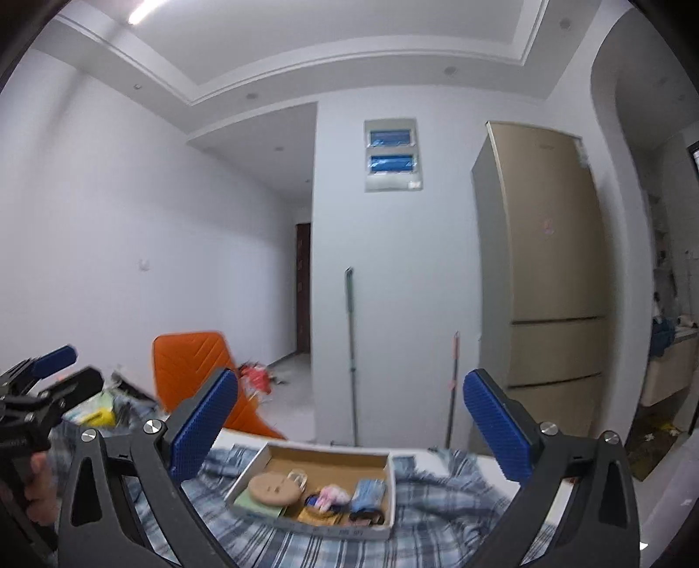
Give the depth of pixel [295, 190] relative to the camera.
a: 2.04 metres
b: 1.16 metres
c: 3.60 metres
c
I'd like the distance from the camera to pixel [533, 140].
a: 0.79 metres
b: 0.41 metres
a
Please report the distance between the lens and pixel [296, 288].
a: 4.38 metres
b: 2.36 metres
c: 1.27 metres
a
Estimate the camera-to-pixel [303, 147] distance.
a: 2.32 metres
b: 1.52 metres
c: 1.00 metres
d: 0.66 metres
a
